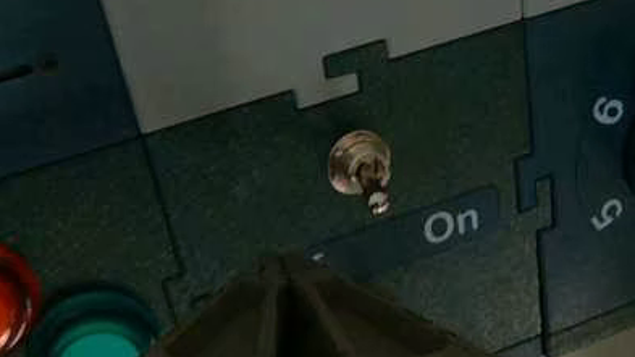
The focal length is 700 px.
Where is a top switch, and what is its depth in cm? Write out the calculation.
Pixel: (357, 165)
Edges: (328, 171), (389, 173)
Apparent size = √((389 - 328)² + (173 - 171)²) = 61 px
Real size ≈ 1.5 cm
Distance = focal length · real size / apparent size = 700 · 1.5 / 61 = 17.2 cm
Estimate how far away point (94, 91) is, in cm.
15.5
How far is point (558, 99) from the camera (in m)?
0.187
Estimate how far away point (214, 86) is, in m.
0.162
